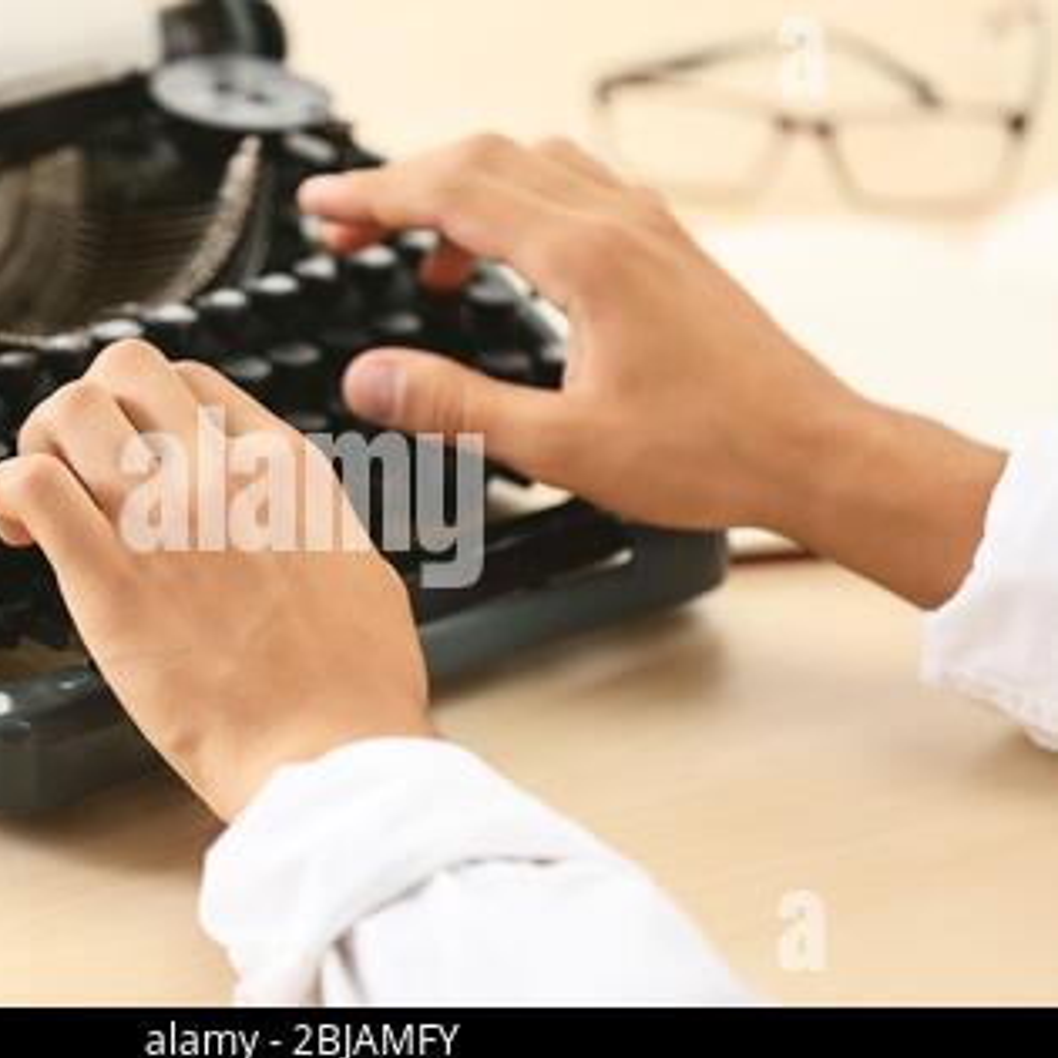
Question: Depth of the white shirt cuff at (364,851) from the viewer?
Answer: 96.1 cm

